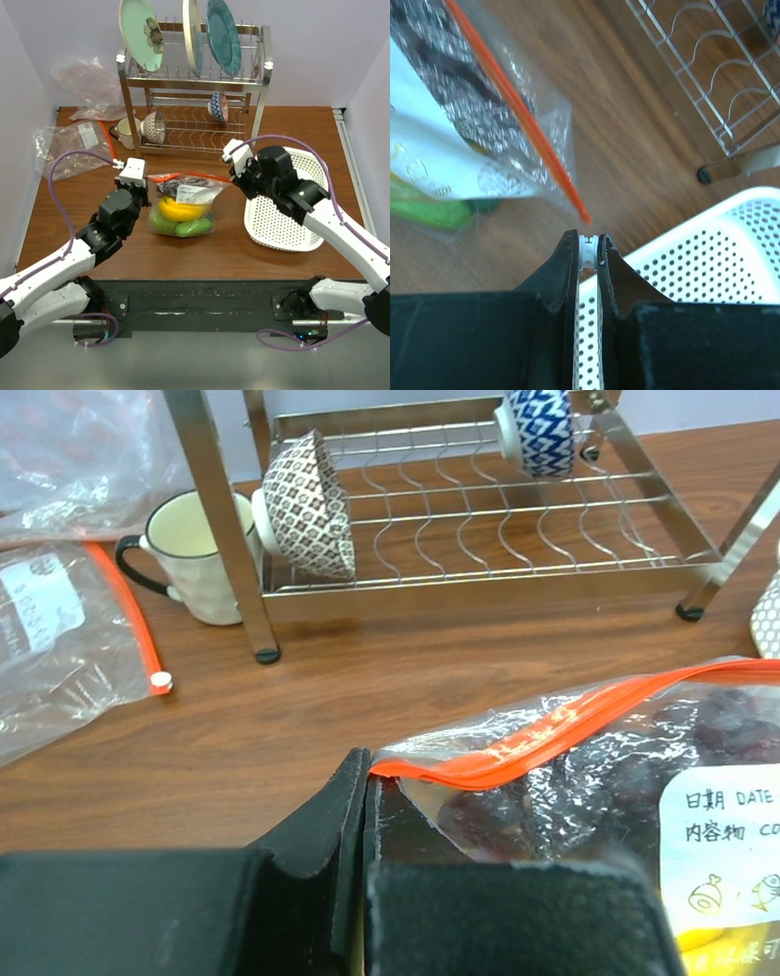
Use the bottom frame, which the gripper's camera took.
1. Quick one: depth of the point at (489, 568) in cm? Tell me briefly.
Maybe 47.3 centimeters.
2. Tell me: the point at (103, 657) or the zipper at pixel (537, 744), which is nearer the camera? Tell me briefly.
the zipper at pixel (537, 744)
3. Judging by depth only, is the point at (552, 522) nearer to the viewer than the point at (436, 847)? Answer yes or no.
No
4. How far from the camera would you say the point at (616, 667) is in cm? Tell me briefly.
Roughly 40.5 centimeters.
